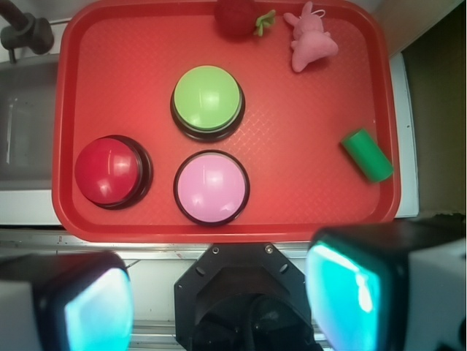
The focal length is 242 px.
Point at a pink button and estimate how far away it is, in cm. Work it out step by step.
Position in the image: (212, 187)
Opposite edges: (173, 188), (249, 188)
Size in pixels = 249 - 173 = 76 px
Real size ≈ 7.9 cm
Distance = focal length * real size / size in pixels = 242 * 7.9 / 76 = 25.2 cm
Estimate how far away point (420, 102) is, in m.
0.28
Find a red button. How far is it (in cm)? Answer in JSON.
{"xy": [108, 170], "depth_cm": 24.6}
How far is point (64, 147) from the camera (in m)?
0.27
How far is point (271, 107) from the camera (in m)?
0.29
